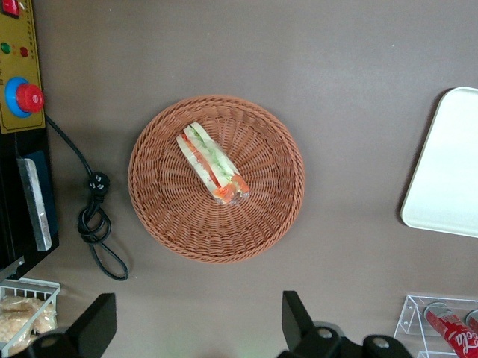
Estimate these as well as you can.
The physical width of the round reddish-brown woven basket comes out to 11.5 inches.
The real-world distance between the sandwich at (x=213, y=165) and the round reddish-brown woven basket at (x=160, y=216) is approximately 6.6 inches.
